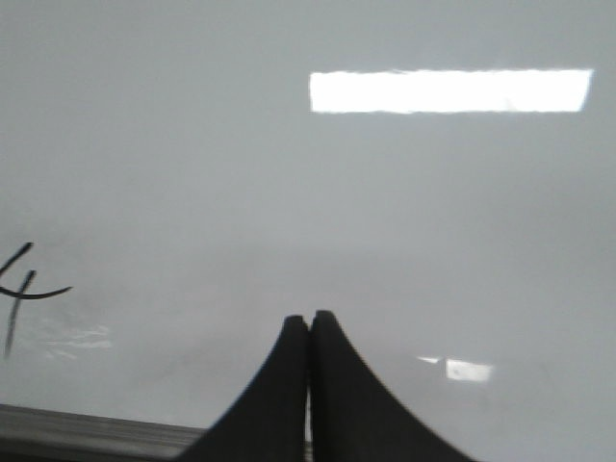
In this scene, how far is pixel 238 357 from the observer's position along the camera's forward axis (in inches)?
11.24

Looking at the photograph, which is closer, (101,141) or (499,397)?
(499,397)

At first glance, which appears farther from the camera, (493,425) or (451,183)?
(451,183)

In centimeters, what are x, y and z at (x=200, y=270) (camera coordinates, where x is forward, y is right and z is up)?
(29.9, -7.1, -3.2)

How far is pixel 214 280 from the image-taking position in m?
0.297

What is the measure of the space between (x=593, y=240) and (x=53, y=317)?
0.333 metres

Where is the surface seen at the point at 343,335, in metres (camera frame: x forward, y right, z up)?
(0.101, 0.007, -0.025)

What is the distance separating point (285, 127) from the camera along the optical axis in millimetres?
307

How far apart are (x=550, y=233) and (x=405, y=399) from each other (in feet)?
0.413

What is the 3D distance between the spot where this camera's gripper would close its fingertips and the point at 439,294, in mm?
175

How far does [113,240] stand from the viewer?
12.29 inches

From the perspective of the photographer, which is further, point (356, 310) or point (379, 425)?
point (356, 310)

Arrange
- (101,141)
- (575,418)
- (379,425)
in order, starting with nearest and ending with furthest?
1. (379,425)
2. (575,418)
3. (101,141)

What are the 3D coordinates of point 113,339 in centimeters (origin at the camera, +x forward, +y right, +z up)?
(30.0, -12.5, -7.5)

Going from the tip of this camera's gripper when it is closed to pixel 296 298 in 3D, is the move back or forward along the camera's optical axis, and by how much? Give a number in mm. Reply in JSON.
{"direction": "forward", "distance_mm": 170}

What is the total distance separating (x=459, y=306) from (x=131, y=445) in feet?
0.686

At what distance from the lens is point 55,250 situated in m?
0.317

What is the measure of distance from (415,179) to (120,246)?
19.5cm

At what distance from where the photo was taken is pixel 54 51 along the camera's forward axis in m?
0.343

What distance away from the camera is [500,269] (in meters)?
0.273

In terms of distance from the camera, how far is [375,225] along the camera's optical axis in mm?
288

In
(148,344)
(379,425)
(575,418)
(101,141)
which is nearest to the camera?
(379,425)

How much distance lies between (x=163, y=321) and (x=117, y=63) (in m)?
0.183

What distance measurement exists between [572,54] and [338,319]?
21.3 cm

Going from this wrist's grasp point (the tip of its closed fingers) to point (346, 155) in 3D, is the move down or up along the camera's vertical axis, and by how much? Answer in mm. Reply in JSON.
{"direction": "up", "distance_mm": 73}

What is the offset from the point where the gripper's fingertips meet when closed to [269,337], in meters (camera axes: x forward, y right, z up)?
(0.168, -0.027, -0.039)

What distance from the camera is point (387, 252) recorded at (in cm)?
28.4
